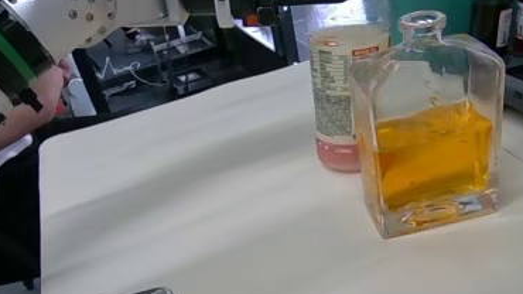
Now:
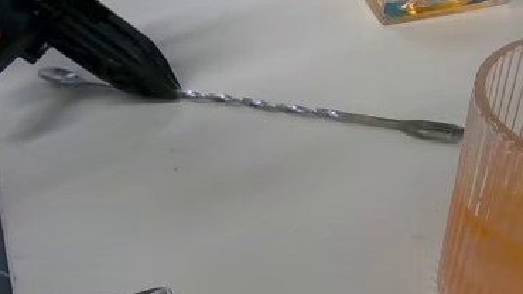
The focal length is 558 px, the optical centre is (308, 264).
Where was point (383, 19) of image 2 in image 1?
[384, 233]
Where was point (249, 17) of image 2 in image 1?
[269, 233]
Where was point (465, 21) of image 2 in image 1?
[459, 231]
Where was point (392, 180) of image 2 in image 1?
out of view
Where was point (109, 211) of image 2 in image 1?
out of view
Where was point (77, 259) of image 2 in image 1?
out of view
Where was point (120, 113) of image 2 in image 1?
out of view
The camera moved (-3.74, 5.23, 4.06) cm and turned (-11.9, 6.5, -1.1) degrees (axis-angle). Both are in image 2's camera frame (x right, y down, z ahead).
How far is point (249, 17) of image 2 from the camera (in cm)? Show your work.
In image 1: (269, 233)
Lens distortion: small
Corrected for the turn = (269, 233) rotated by (11.9, -6.5, 1.1) degrees = (204, 111)
Disparity in y = 111 - 17 = 94 px
Pixels from centre = 111 - 264 = -153 px
Depth = (focal length × move down - pixels from centre × move ahead) / disparity = (558 × 5.23 - (-153) × 4.06) / 94 = (2918.34 - (-621.18)) / 94 = 3539.52 / 94 = 37.7 cm
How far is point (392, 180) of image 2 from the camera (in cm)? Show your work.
In image 1: out of view, so can't triangulate
Depth by eye ≈ 26.9 cm
